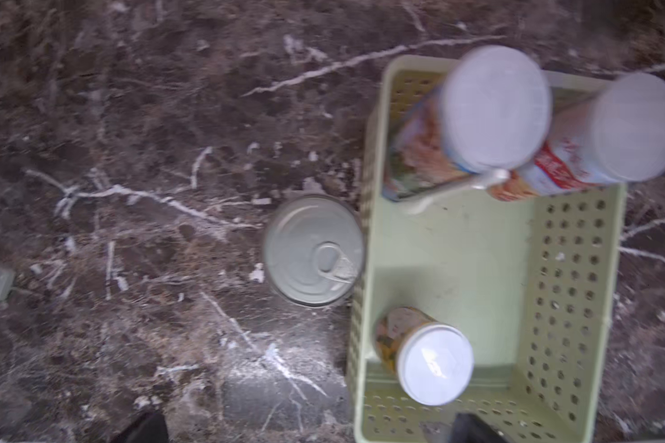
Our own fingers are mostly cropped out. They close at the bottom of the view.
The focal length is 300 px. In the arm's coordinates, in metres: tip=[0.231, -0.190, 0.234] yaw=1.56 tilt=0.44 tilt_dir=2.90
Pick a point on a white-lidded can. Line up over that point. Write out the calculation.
White-lidded can: at (616, 139)
Spot straight below the gripper: (288, 299)
Error right in the image ≈ 0.216 m
Error up in the image ≈ 0.118 m
Image right, in the arm's axes = (cos(yaw), sin(yaw)) = (cos(1.56), sin(1.56)) = (0.011, 1.000)
Image up, in the arm's axes = (-sin(yaw), cos(yaw)) = (-1.000, 0.011)
Move = error right · image right + error up · image up = 0.216 · (0.011, 1.000) + 0.118 · (-1.000, 0.011) = (-0.116, 0.217) m
Target = tip + move = (0.231, -0.190) + (-0.116, 0.217) = (0.115, 0.027) m
Distance to move = √((-0.116)² + 0.217²) = 0.246 m
Lined up before moving (within 0.02 m)? 0.246 ≥ 0.02, so no
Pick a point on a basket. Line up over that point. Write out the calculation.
Basket: at (508, 268)
Spot straight below the gripper: (288, 299)
Error right in the image ≈ 0.241 m
Error up in the image ≈ 0.028 m
Image right, in the arm's axes = (cos(yaw), sin(yaw)) = (cos(1.56), sin(1.56)) = (0.011, 1.000)
Image up, in the arm's axes = (-sin(yaw), cos(yaw)) = (-1.000, 0.011)
Move = error right · image right + error up · image up = 0.241 · (0.011, 1.000) + 0.028 · (-1.000, 0.011) = (-0.025, 0.241) m
Target = tip + move = (0.231, -0.190) + (-0.025, 0.241) = (0.206, 0.051) m
Distance to move = √((-0.025)² + 0.241²) = 0.242 m
Lined up before moving (within 0.02 m)? 0.242 ≥ 0.02, so no
